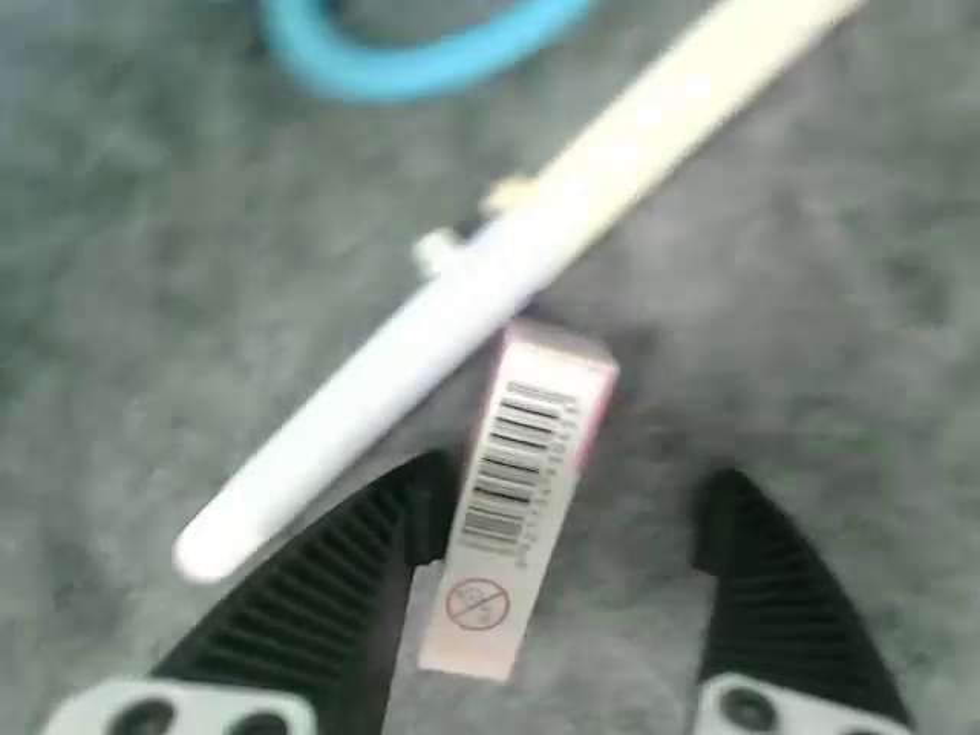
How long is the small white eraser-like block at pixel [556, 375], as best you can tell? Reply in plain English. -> The longest visible dimension of the small white eraser-like block at pixel [556, 375] is 60 mm.
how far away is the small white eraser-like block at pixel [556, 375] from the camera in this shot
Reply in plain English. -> In this image, the depth of the small white eraser-like block at pixel [556, 375] is roughly 95 mm.
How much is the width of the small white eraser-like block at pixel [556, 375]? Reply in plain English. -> To fit around the small white eraser-like block at pixel [556, 375], the fingers should spread 16 mm.
